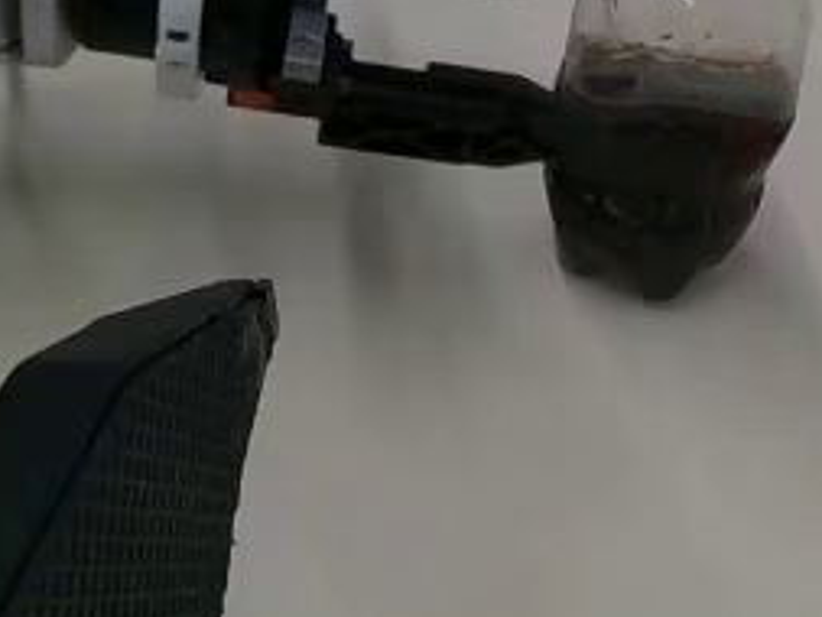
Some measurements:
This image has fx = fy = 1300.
Does a 1 inch opening suffice to grasp the dark drink near (674, 138) across its width? Reply YES or NO.
NO

From the camera, how far is the bottle? Round it. Tell me briefly.
It's roughly 13 inches from the lens.

